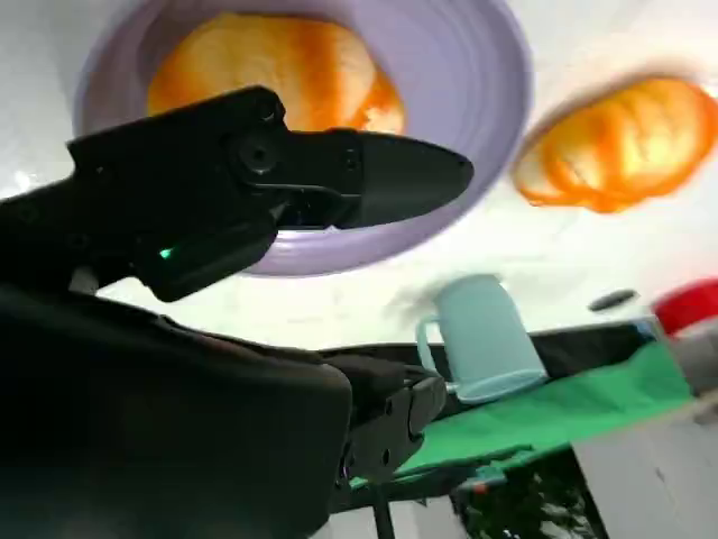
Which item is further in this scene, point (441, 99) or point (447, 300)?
point (447, 300)

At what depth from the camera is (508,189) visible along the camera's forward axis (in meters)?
0.299

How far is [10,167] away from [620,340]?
3.043ft

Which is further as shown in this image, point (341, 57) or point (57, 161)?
point (57, 161)

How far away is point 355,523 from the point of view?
1.931 meters

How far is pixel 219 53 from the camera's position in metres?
0.155

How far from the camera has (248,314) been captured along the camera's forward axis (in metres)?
0.385

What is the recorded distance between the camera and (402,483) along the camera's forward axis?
1037 mm

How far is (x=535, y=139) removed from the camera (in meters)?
0.257

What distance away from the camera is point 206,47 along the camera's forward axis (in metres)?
0.154

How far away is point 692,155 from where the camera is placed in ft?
0.744

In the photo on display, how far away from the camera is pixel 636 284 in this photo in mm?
505

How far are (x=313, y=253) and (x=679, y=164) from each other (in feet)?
0.693

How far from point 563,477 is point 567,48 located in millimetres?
3806

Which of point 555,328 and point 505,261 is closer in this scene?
point 505,261

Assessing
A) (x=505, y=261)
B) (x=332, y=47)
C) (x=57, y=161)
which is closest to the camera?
(x=332, y=47)

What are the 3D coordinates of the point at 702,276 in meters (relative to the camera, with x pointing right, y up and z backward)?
(0.412, -0.004, -0.522)

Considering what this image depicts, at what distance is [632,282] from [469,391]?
0.844ft

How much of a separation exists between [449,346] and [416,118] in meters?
0.238

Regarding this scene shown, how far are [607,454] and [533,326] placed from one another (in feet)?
6.693

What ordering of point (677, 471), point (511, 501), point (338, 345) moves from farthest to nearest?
point (511, 501)
point (677, 471)
point (338, 345)

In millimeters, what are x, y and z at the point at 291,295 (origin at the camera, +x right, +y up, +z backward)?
(-57, -19, -370)

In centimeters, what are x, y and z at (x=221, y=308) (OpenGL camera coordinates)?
(-11.4, -2.9, -36.3)
